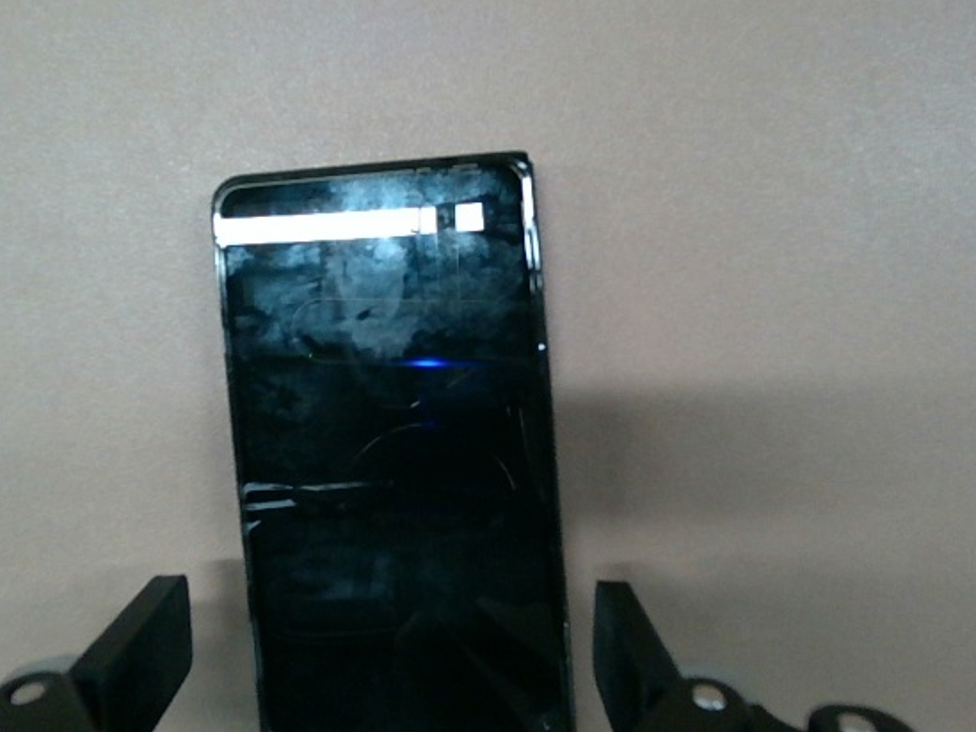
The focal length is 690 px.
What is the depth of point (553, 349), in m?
0.164
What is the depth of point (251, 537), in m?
0.154
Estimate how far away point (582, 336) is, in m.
0.164
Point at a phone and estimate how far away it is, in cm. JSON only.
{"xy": [388, 453], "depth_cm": 15.2}
